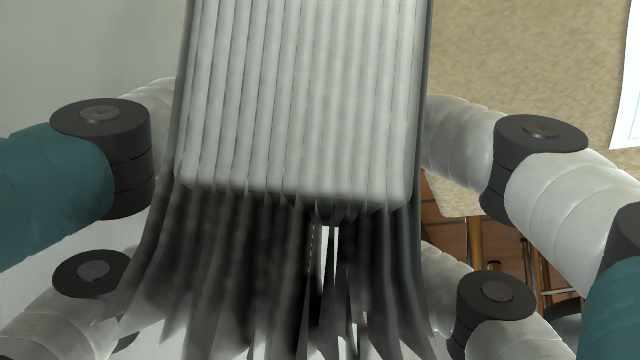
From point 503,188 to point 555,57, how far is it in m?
0.293

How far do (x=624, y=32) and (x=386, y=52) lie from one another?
308 mm

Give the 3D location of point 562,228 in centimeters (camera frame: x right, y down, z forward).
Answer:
(3.6, 0.7, 8.9)

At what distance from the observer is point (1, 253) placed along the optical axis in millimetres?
83

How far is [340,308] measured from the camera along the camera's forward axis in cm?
13.9

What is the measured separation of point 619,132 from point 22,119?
0.385 metres

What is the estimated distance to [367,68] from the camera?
0.306 feet

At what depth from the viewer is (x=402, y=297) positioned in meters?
0.106

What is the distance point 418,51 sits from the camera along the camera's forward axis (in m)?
0.094

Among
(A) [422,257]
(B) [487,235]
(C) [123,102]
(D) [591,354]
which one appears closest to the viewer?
(D) [591,354]

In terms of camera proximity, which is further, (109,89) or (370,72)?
(109,89)

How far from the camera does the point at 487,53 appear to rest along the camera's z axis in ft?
1.216

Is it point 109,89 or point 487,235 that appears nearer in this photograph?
point 109,89

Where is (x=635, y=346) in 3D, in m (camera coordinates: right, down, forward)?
(0.032, 0.017, 0.061)

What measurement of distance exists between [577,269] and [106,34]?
15.7 cm

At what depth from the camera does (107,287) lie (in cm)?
11.9

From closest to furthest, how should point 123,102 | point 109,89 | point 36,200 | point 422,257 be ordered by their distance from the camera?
point 36,200, point 123,102, point 422,257, point 109,89

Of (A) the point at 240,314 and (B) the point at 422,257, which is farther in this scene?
(B) the point at 422,257

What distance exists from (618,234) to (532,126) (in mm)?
33

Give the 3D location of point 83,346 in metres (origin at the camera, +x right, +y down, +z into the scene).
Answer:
(-0.043, 0.031, 0.111)

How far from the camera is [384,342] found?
100mm

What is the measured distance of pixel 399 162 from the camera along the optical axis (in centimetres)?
9.2
